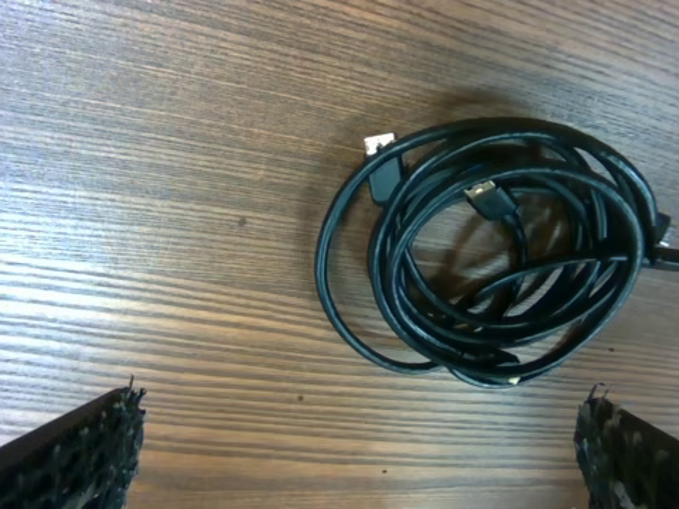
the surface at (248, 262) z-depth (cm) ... 21
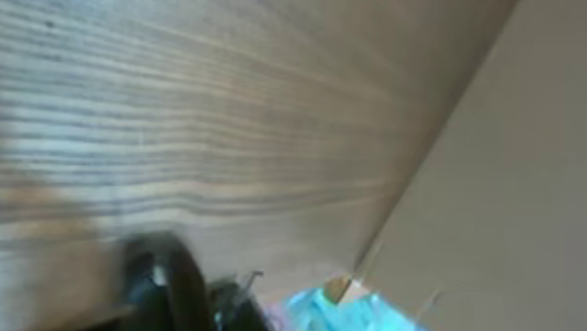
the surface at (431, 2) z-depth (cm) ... 62
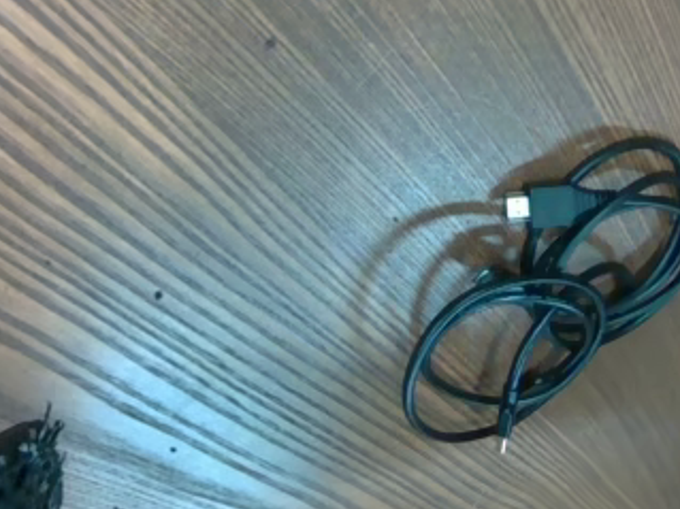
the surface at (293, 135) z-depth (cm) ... 26
